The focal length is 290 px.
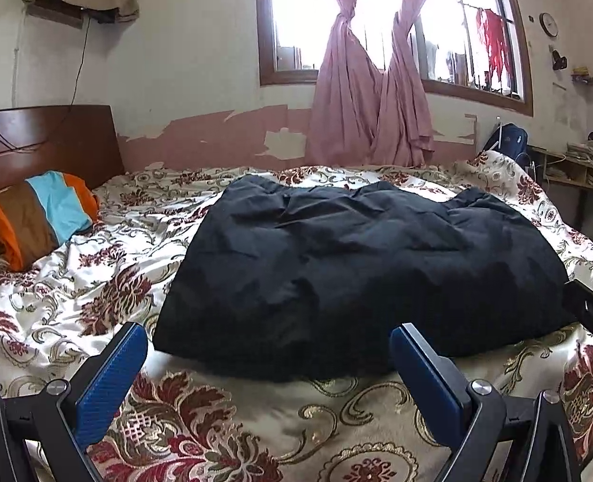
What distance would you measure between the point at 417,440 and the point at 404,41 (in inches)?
68.88

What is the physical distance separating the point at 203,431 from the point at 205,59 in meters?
1.75

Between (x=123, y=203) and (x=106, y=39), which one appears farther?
(x=106, y=39)

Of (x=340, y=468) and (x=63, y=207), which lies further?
(x=63, y=207)

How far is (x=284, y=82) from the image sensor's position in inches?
55.95

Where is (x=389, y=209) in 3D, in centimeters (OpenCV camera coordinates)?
(11.3, -3.7, 33.7)

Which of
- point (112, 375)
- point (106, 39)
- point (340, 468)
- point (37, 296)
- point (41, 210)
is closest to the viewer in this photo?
point (112, 375)

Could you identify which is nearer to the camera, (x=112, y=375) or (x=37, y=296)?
(x=112, y=375)

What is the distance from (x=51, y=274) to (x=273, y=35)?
154.8 cm

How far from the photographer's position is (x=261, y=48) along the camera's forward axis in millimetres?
1354

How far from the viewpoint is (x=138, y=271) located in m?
0.41

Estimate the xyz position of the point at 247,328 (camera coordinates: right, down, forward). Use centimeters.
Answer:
(-4.0, 7.3, 23.4)

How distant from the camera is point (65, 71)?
3.296 feet

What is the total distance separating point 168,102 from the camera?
1.47 m

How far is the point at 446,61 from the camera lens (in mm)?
1353

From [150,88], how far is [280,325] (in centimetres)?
178.3

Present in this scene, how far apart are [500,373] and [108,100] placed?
84.70 inches

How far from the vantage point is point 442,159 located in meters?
1.50

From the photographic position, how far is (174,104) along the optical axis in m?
1.48

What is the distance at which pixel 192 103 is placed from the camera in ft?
4.84

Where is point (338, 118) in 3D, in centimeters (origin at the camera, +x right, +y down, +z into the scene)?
(22.7, -63.4, 141.7)

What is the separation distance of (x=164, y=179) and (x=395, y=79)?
131.7cm

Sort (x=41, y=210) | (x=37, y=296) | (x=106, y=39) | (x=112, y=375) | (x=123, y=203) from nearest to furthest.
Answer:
1. (x=112, y=375)
2. (x=37, y=296)
3. (x=41, y=210)
4. (x=123, y=203)
5. (x=106, y=39)
